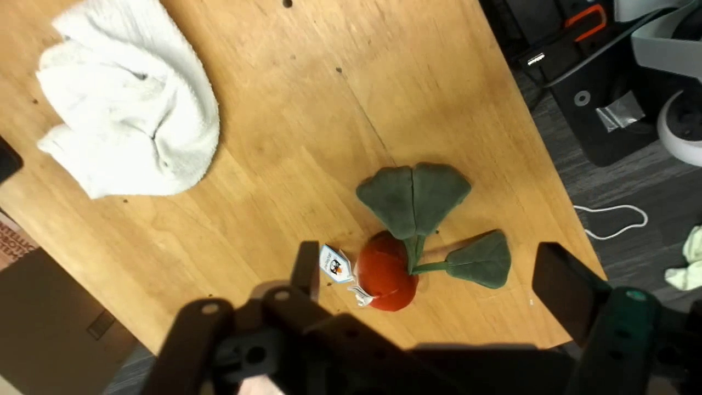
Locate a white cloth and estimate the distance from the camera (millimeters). 131,105, 398 millimetres
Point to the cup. no cup in this image
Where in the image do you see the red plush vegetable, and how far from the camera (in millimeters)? 386,274, 412 millimetres
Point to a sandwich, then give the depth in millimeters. sandwich not found
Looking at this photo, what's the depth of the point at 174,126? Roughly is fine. approx. 393 millimetres
